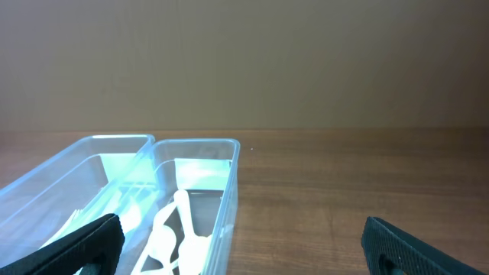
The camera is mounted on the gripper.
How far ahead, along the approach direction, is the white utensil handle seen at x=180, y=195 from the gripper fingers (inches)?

9.6 inches

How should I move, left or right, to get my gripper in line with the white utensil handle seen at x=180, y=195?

Left

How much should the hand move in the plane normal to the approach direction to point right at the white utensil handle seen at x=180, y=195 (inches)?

Left 3.9 inches; down 6.9 inches

